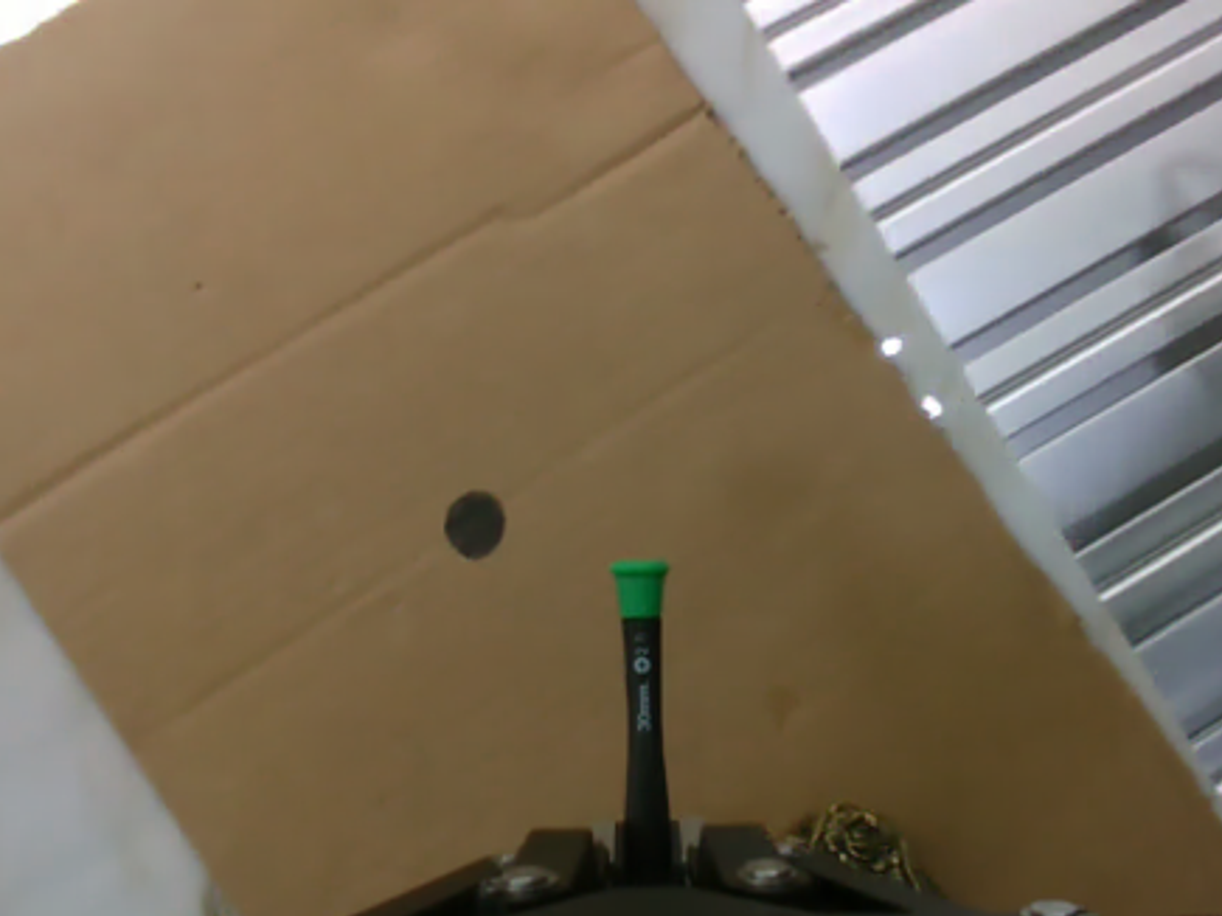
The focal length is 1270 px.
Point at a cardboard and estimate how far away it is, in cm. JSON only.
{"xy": [287, 268], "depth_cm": 44.2}
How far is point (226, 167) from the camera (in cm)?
44.3
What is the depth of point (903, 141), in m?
0.478
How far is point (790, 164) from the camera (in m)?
0.470
